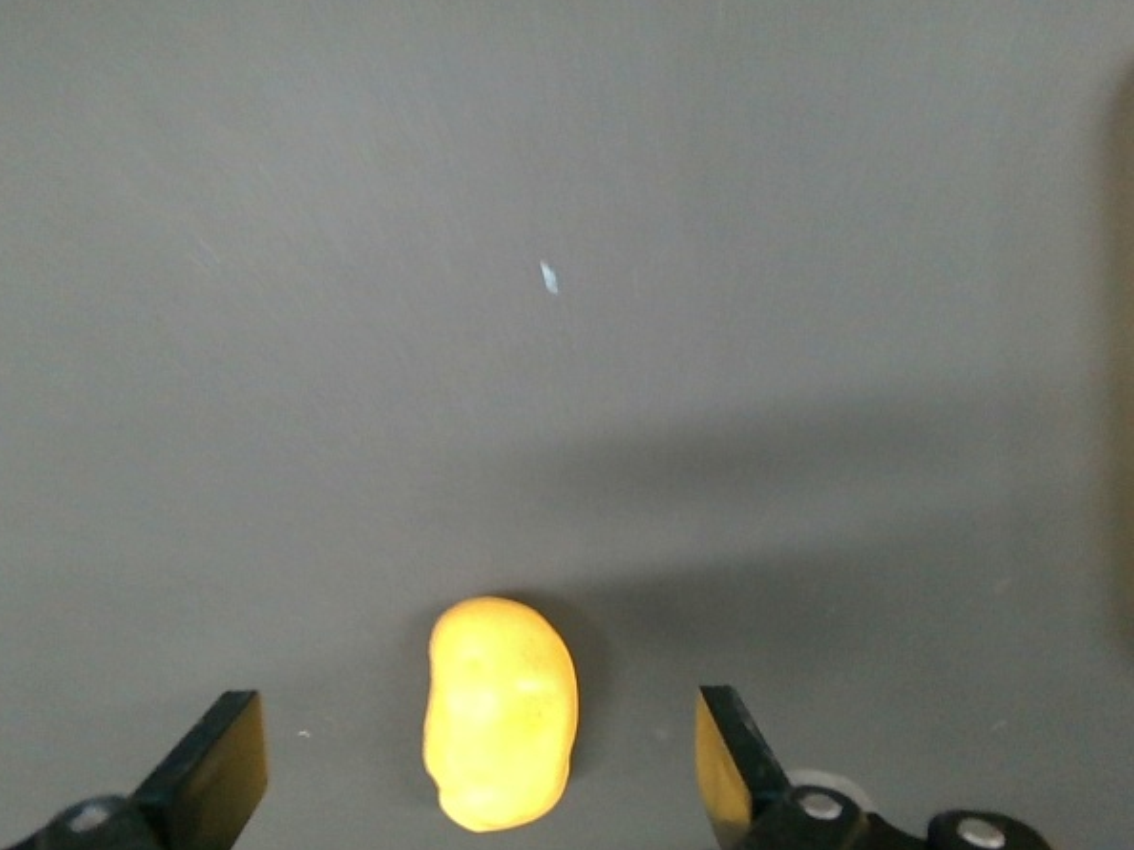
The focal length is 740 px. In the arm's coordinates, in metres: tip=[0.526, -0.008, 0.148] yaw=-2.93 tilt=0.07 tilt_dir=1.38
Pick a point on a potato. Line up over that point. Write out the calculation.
Potato: pixel (501, 713)
Where the gripper would land: (514, 550)
Offset right in the image ≈ -0.004 m
Offset up in the image ≈ -0.048 m
Image right, in the arm's axes = (cos(yaw), sin(yaw)) = (cos(-2.93), sin(-2.93)) = (-0.978, -0.210)
Image up, in the arm's axes = (-sin(yaw), cos(yaw)) = (0.210, -0.978)
Move = offset right × image right + offset up × image up = -0.004 × (-0.978, -0.210) + (-0.048) × (0.210, -0.978) = (-0.006, 0.048) m
Goal = tip + move = (0.526, -0.008) + (-0.006, 0.048) = (0.520, 0.040) m
Distance to move = √((-0.006)² + 0.048²) = 0.048 m
Lined up before the move (within 0.02 m)? 0.048 ≥ 0.02, so no
